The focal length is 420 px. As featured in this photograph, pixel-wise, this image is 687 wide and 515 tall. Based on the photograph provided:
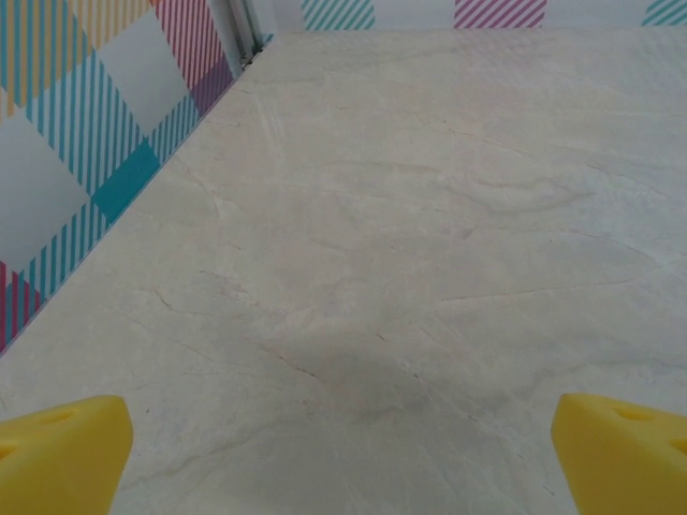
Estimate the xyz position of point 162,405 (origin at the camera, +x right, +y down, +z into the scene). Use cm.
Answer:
(-9.2, 7.7, 22.0)

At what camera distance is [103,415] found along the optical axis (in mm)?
84

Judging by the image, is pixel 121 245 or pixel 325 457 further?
pixel 121 245

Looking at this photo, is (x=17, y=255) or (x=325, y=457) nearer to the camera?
(x=325, y=457)

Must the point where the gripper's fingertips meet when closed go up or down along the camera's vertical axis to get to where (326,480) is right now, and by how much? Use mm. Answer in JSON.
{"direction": "down", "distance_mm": 63}

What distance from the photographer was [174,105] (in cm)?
44.9

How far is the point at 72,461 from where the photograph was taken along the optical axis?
0.075 meters

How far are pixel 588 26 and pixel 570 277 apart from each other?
1.033 ft

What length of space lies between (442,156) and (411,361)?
6.52 inches

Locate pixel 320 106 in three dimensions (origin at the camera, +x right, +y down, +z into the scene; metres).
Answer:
(-0.015, -0.137, 0.380)

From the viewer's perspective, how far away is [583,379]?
0.641ft

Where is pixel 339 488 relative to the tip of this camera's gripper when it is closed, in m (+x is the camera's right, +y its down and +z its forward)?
(0.000, 0.065, 0.089)

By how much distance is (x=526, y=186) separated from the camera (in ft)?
0.915

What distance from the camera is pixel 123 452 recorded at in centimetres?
9.2

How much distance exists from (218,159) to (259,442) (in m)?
0.238

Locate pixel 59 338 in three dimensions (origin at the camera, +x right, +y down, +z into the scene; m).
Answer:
(-0.171, 0.049, 0.257)

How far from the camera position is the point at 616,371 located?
0.640 ft

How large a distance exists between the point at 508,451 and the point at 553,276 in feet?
0.331

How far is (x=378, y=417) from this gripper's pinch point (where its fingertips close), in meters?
0.115

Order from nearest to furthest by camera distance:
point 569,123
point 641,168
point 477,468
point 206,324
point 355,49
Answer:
point 477,468 → point 206,324 → point 641,168 → point 569,123 → point 355,49

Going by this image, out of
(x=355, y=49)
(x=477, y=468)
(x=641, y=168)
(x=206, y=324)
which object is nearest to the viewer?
(x=477, y=468)

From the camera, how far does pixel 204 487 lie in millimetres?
190

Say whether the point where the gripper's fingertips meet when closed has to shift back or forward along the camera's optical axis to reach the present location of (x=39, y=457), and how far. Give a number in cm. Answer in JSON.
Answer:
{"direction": "back", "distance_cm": 2.6}

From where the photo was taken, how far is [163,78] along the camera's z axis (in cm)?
42.8

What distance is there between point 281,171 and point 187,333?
147 millimetres

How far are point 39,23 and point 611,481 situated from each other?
41.0cm
